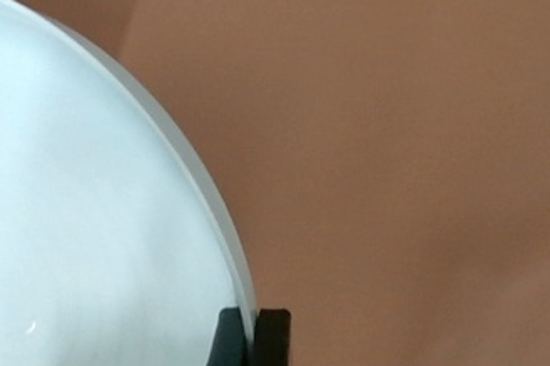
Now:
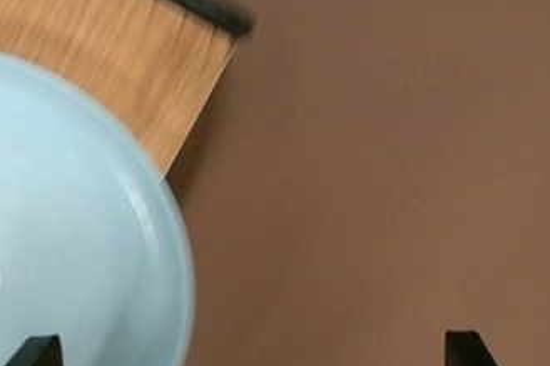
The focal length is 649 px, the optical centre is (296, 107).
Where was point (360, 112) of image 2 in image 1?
[186, 115]
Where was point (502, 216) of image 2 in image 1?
[305, 168]
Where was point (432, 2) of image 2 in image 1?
[221, 31]
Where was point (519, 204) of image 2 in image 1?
[316, 159]
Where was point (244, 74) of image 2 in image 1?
hidden
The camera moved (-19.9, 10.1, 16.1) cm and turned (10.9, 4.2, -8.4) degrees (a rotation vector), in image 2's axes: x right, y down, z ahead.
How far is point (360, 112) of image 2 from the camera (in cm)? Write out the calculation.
Match in image 1: (186, 115)
Lens distortion: small
With the camera's turn undone = (186, 115) rotated by (-10.9, -4.2, 8.4) degrees = (125, 220)
Disparity in x = 125 - 360 = -235 px
Pixels from centre = 125 - 296 = -171 px
Depth = (focal length * move right - pixels from centre * move ahead) / disparity = (649 * (-19.9) - (-171) * 16.1) / (-235) = (-12915.1 - (-2753.1)) / (-235) = -10162 / (-235) = 43.2 cm
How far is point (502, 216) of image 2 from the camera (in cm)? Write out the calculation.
Match in image 1: (305, 168)
Lens distortion: small
With the camera's turn undone = (305, 168) rotated by (-10.9, -4.2, 8.4) degrees = (238, 293)
Disparity in x = 238 - 502 = -264 px
Pixels from centre = 238 - 296 = -58 px
Depth = (focal length * move right - pixels from centre * move ahead) / disparity = (649 * (-19.9) - (-58) * 16.1) / (-264) = (-12915.1 - (-933.8)) / (-264) = -11981.3 / (-264) = 45.4 cm
